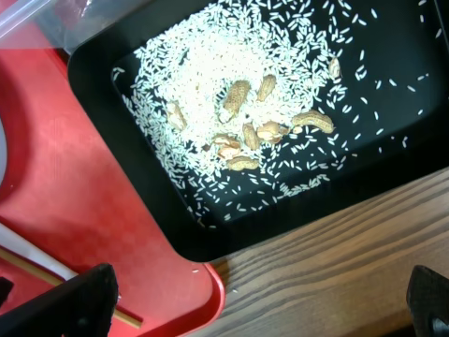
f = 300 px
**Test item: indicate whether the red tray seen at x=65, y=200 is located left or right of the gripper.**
left

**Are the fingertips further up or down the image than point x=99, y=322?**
up

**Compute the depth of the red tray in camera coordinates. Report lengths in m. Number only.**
0.284

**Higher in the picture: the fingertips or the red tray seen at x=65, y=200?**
the red tray seen at x=65, y=200

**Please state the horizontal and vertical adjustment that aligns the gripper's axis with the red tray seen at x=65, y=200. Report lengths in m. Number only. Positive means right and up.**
[-0.186, -0.075]

